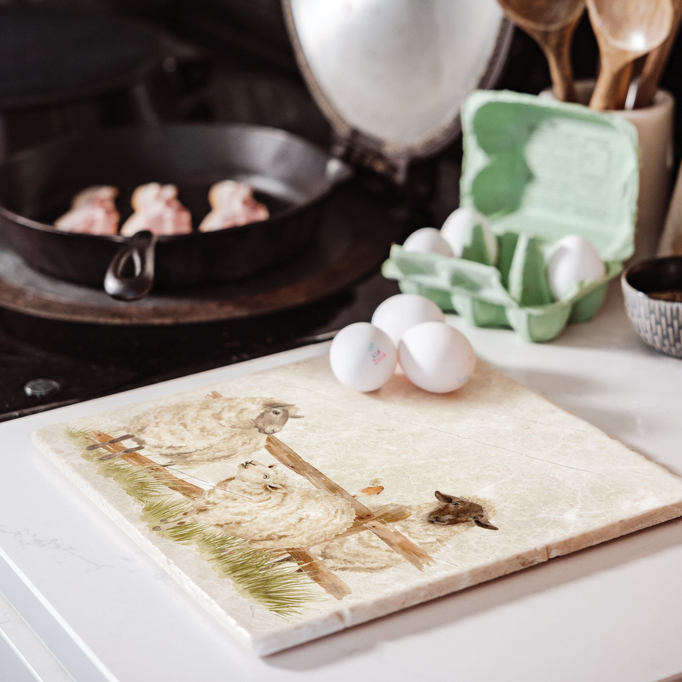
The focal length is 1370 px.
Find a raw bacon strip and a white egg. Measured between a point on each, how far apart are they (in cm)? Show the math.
Raw bacon strip: pixel (157, 211), depth ~ 113.0 cm
White egg: pixel (436, 357), depth ~ 86.2 cm
Gap in the image plane ~ 24.2 cm
Depth gap = 113.0 - 86.2 = 26.8 cm
Straight-line distance = sqrt(gap in the image plane**2 + depth gap**2) = sqrt(24.2**2 + 26.8**2) = 36.1 cm
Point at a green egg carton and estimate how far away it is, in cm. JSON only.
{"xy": [532, 211], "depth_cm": 105.1}
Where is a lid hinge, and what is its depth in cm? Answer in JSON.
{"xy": [369, 155], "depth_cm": 121.6}
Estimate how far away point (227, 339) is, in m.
1.00
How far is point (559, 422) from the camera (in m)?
0.85
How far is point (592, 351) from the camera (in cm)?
94.9
